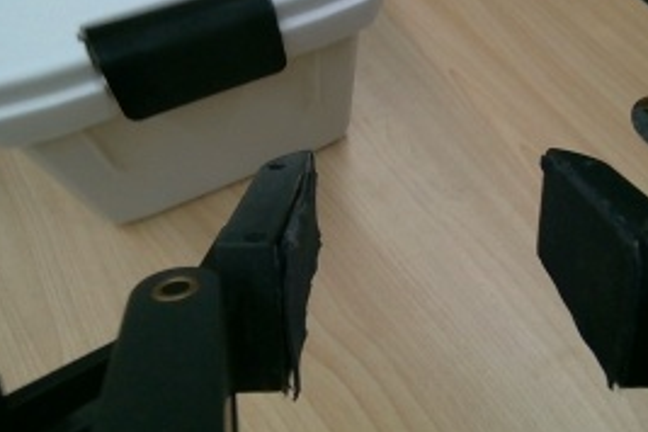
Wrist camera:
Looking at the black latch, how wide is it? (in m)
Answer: Approx. 0.036 meters.
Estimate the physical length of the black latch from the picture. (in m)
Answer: Approx. 0.065 meters.
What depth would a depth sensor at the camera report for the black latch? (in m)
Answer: Approx. 0.194 meters.
